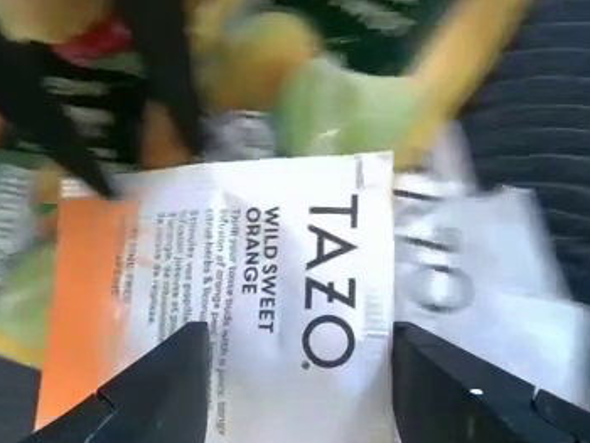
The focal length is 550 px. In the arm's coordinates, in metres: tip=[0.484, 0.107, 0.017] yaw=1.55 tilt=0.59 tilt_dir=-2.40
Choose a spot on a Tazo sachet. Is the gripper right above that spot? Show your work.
Tazo sachet: at (294, 322)
Spot straight below the gripper: (309, 354)
Offset right in the picture ~ -0.003 m
Offset up in the picture ~ 0.006 m
Picture right, in the arm's axes = (cos(yaw), sin(yaw)) = (cos(1.55), sin(1.55)) = (0.021, 1.000)
Picture up, in the arm's axes = (-sin(yaw), cos(yaw)) = (-1.000, 0.021)
Move = offset right * picture right + offset up * picture up = -0.003 * (0.021, 1.000) + 0.006 * (-1.000, 0.021) = (-0.006, -0.003) m
New position = tip + move = (0.484, 0.107) + (-0.006, -0.003) = (0.478, 0.104) m
Distance to move = sqrt((-0.006)**2 + (-0.003)**2) = 0.007 m
Lined up (within 0.02 m)? 0.007 < 0.02, so yes
